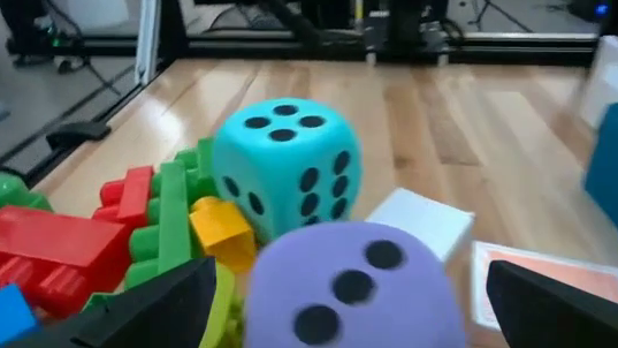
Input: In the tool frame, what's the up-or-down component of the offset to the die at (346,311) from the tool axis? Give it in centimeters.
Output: Down 2.4 cm.
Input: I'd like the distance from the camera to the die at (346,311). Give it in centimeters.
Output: 13.0 cm.
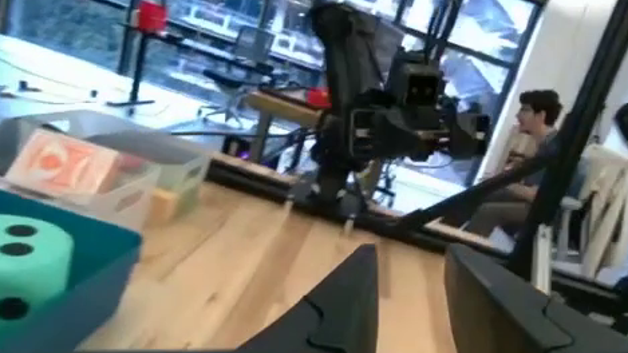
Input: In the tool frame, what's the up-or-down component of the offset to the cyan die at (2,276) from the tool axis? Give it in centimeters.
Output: Down 8.0 cm.
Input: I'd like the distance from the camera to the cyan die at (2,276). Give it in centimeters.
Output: 25.1 cm.
